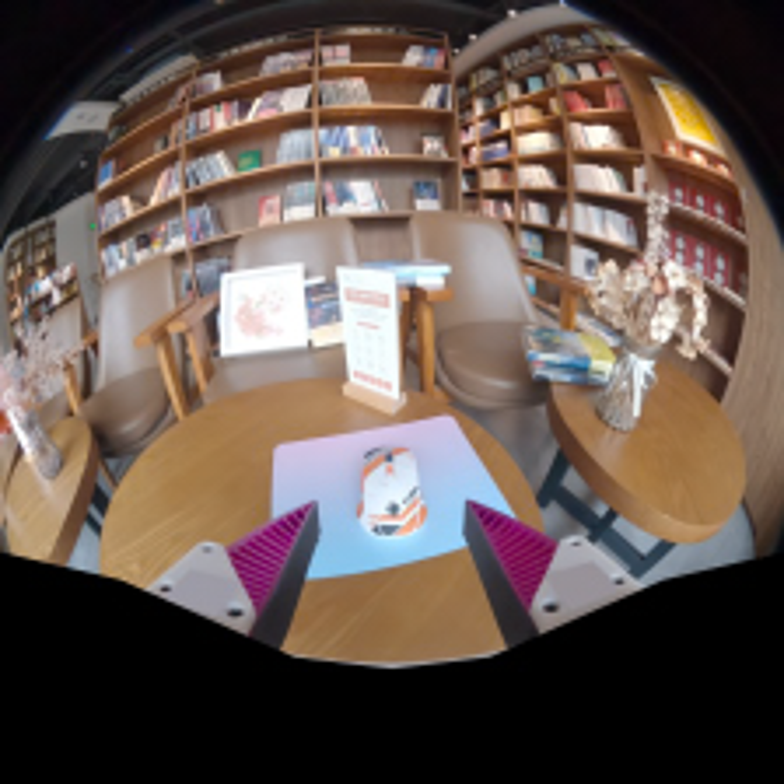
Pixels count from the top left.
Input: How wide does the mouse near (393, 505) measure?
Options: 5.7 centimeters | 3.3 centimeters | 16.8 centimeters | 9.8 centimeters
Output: 5.7 centimeters
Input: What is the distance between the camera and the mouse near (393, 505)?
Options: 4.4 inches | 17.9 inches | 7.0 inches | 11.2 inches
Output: 11.2 inches
